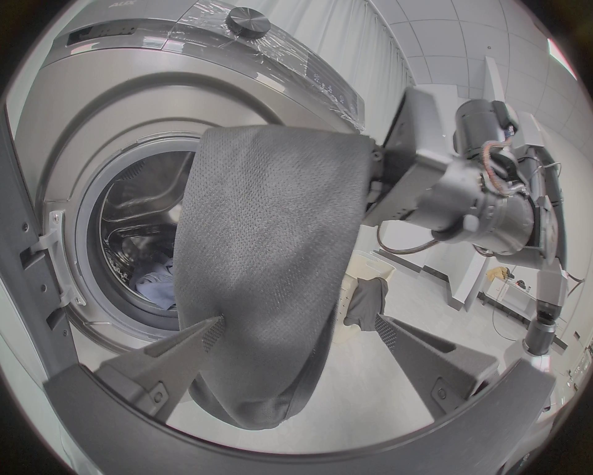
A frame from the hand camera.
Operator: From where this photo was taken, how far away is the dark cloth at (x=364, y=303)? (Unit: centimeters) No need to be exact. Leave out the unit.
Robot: 52
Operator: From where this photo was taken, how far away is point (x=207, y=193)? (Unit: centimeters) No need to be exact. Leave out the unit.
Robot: 9
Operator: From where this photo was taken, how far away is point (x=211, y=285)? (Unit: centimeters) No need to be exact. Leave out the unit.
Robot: 9
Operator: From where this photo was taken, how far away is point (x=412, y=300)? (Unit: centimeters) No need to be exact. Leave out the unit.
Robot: 114
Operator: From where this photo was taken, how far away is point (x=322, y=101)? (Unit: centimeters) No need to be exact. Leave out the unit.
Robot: 22
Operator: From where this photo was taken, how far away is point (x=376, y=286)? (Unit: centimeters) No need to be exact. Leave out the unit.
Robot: 53
